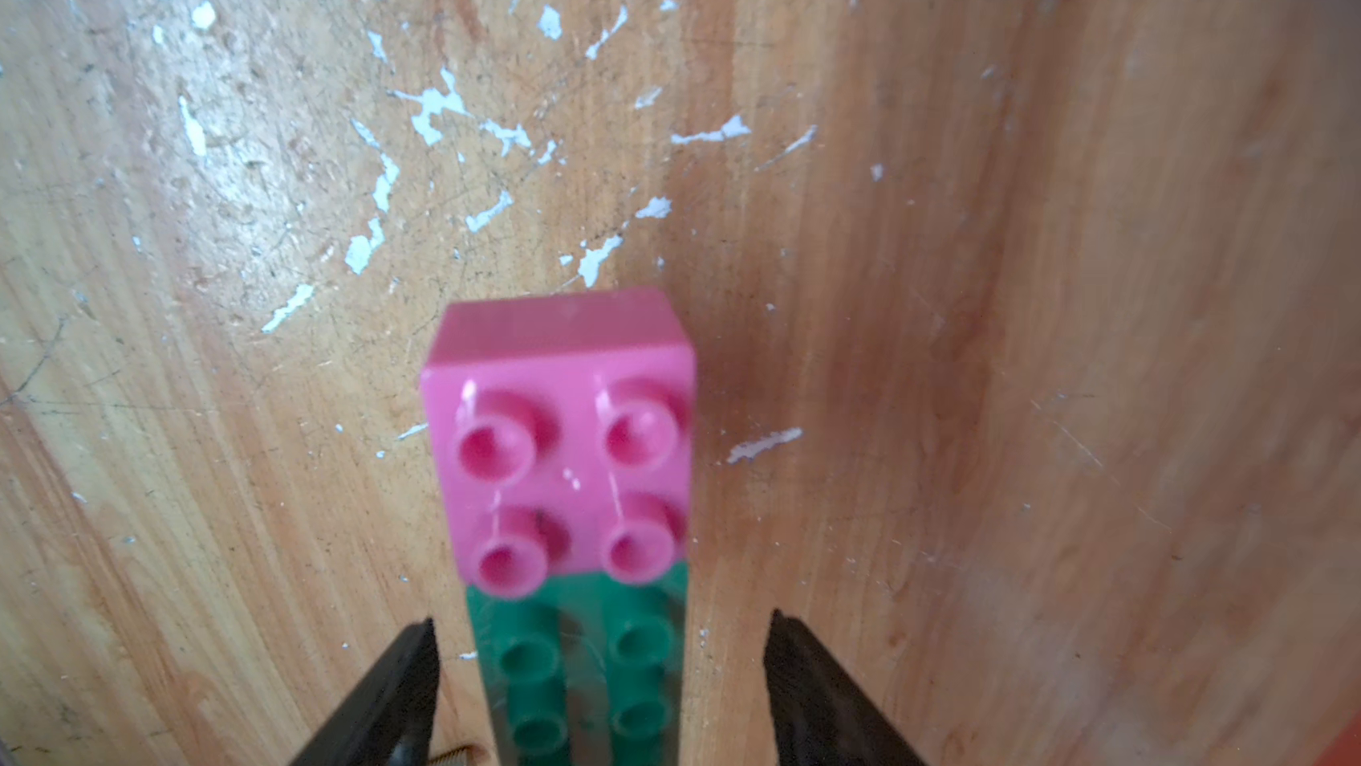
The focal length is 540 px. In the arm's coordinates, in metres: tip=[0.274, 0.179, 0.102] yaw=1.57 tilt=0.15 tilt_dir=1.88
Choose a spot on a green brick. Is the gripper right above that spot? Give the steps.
Green brick: pixel (584, 710)
Where the gripper would land: (607, 651)
Error right in the picture ≈ -0.005 m
Error up in the picture ≈ 0.003 m
Picture right, in the arm's axes = (cos(yaw), sin(yaw)) = (cos(1.57), sin(1.57)) = (0.001, 1.000)
Picture up, in the arm's axes = (-sin(yaw), cos(yaw)) = (-1.000, 0.001)
Move = error right × picture right + error up × picture up = -0.005 × (0.001, 1.000) + 0.003 × (-1.000, 0.001) = (-0.003, -0.005) m
Goal = tip + move = (0.274, 0.179) + (-0.003, -0.005) = (0.271, 0.174) m
Length of the move = √((-0.003)² + (-0.005)²) = 0.006 m
Lined up (within 0.02 m)? 0.006 < 0.02, so yes
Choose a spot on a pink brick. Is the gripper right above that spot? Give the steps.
Pink brick: pixel (565, 448)
Where the gripper would land: (607, 651)
Error right in the picture ≈ -0.007 m
Error up in the picture ≈ 0.047 m
Picture right, in the arm's axes = (cos(yaw), sin(yaw)) = (cos(1.57), sin(1.57)) = (0.001, 1.000)
Picture up, in the arm's axes = (-sin(yaw), cos(yaw)) = (-1.000, 0.001)
Move = error right × picture right + error up × picture up = -0.007 × (0.001, 1.000) + 0.047 × (-1.000, 0.001) = (-0.047, -0.007) m
Goal = tip + move = (0.274, 0.179) + (-0.047, -0.007) = (0.227, 0.172) m
Length of the move = √((-0.047)² + (-0.007)²) = 0.048 m
Lined up (within 0.02 m)? 0.048 ≥ 0.02, so no
